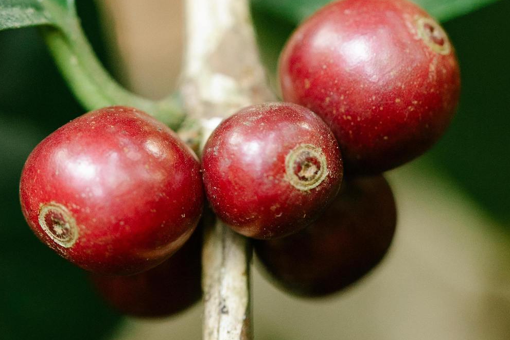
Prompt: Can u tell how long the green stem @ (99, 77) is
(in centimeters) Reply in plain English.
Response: Measured end to end, the green stem @ (99, 77) is approximately 1.5 cm.

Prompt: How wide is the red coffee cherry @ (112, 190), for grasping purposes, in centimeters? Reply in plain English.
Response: Measured across, the red coffee cherry @ (112, 190) comes to 1.4 cm.

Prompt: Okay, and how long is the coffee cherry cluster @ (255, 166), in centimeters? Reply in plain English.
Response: Along its longest axis, the coffee cherry cluster @ (255, 166) measures 3.5 cm.

